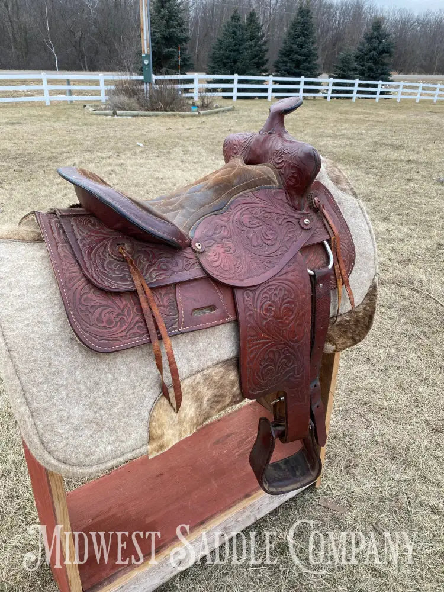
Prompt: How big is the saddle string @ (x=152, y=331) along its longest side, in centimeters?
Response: 31.4 cm

